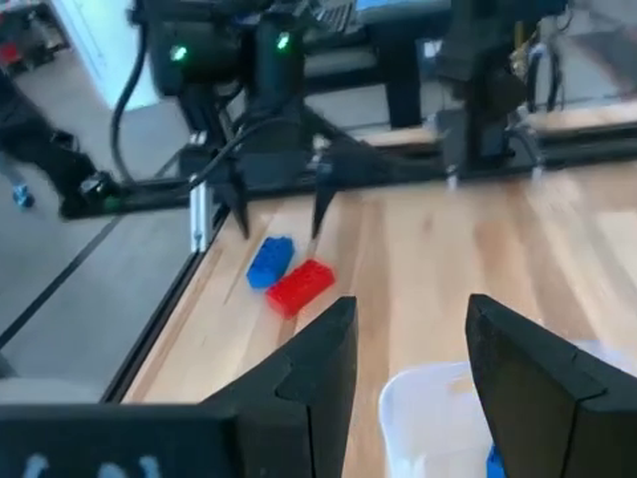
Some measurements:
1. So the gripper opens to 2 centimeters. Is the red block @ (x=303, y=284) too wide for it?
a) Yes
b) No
a
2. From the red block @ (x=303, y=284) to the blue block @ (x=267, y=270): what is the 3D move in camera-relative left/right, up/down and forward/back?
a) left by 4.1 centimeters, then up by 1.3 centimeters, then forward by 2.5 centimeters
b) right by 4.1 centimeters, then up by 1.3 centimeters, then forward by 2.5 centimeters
a
